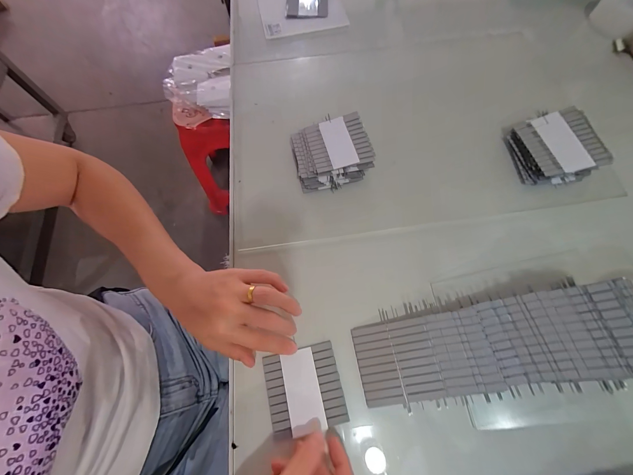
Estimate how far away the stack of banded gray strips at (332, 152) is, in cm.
37.8
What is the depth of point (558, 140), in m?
0.351
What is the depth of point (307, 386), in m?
0.278
